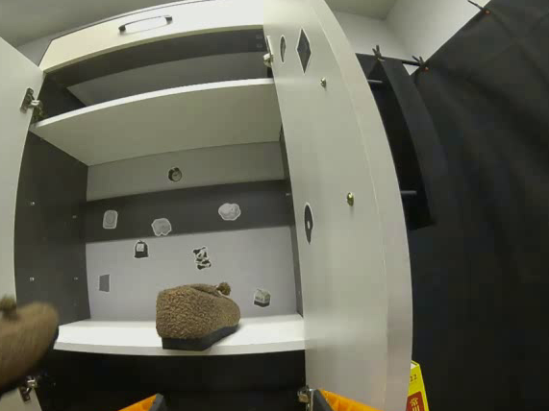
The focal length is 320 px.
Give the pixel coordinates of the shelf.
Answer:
(117, 337)

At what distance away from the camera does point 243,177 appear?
2.458 feet

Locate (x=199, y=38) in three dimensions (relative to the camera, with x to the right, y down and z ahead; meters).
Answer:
(-0.131, -0.384, 0.512)

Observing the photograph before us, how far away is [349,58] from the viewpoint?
0.588ft

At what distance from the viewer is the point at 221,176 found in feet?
2.448

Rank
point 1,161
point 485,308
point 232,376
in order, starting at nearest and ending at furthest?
1. point 1,161
2. point 232,376
3. point 485,308

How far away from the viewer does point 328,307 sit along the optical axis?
24.6cm

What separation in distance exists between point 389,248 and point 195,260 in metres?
0.610

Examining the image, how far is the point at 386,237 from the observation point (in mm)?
145

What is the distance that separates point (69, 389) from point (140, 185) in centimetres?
58.5

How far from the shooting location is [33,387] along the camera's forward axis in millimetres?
305

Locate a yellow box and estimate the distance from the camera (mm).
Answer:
[417,393], 358 mm

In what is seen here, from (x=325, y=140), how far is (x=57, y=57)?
0.623 metres

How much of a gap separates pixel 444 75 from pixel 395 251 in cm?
113.5

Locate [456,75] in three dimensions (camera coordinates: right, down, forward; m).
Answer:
(0.661, -0.557, 0.865)

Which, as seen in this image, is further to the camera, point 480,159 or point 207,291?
point 480,159

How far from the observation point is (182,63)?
1.932 ft

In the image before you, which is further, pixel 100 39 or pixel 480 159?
pixel 480 159

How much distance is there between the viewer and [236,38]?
532 millimetres
